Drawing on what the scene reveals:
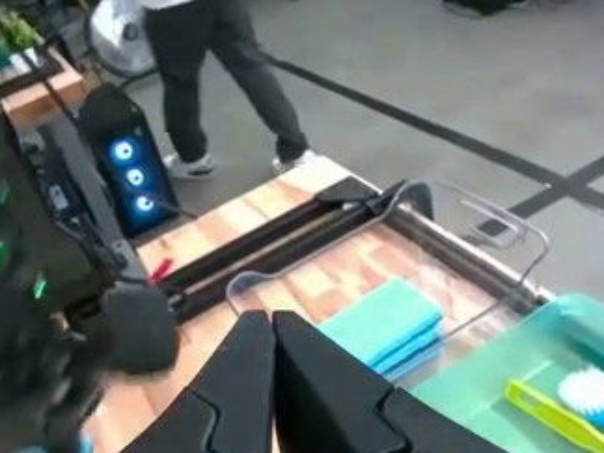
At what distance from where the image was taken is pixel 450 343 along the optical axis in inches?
23.62

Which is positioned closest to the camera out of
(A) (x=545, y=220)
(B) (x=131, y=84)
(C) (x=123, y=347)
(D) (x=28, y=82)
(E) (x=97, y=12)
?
(C) (x=123, y=347)

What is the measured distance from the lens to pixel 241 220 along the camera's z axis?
0.830 meters

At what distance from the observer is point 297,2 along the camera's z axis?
4474 mm

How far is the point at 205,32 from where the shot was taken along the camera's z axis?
211.9 cm

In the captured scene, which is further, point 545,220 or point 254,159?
point 254,159

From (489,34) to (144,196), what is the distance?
2.044 meters

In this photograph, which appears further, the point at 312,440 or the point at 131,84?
the point at 131,84

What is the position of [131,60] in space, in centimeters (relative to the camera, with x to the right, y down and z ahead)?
(-99.6, -96.6, 344.4)

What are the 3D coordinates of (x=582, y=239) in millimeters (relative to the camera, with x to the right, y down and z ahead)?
(830, 40, 1929)

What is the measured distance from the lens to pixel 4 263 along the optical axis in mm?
259

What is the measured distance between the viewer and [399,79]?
122.21 inches

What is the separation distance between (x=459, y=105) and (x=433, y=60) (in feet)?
1.671

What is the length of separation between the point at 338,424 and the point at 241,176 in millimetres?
2638

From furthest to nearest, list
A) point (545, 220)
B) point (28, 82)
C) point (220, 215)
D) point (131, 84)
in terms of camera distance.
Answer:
1. point (131, 84)
2. point (545, 220)
3. point (28, 82)
4. point (220, 215)

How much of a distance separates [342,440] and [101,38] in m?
3.670

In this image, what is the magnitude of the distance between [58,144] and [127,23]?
1891 mm

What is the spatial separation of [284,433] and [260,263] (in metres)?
0.640

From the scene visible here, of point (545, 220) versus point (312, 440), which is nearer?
point (312, 440)

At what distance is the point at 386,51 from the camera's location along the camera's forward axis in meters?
3.414

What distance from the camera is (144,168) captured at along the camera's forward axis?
7.362 ft

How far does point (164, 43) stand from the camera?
2.122 meters

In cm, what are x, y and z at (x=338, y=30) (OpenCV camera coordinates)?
(20.9, -120.9, 382.4)
